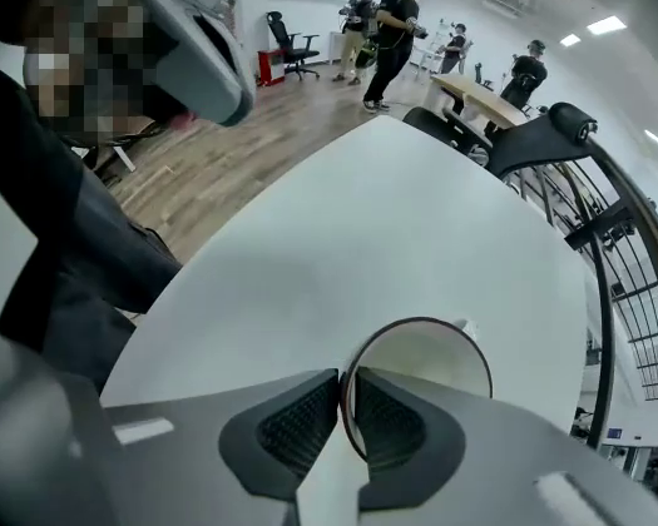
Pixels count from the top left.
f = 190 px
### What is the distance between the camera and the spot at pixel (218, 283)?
Its depth is about 0.186 m.

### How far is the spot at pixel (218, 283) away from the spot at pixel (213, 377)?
Best guess: 0.093 m.

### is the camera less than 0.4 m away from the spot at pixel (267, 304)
yep

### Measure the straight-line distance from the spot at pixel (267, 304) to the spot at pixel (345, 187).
~0.178 m

